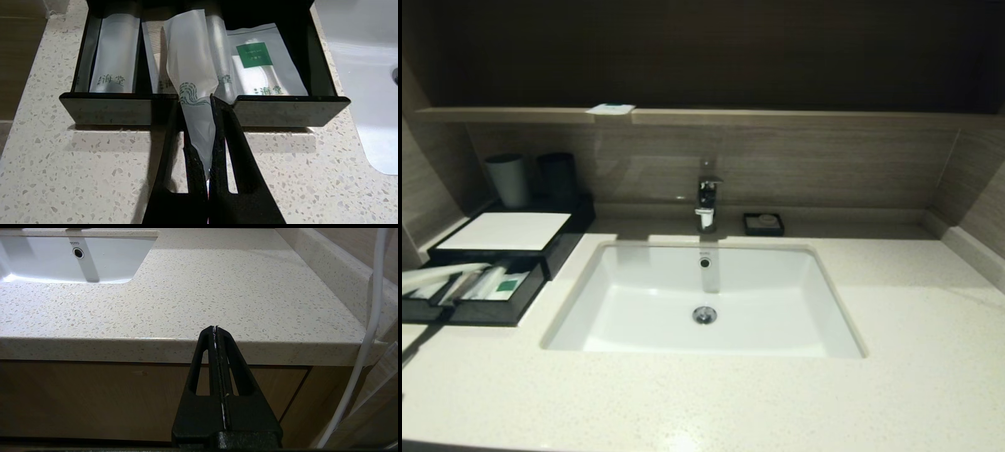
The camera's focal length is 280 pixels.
the green square located at (255, 55) range from camera (mm) ... 269
lens-to-narrow tube-like pouch located at (191, 61) distance (mm) ... 152
nearer the camera, pixel (96, 82) or pixel (143, 9) ... pixel (96, 82)
how much farther pixel (342, 82) is than pixel (86, 184) (mm) ... 273
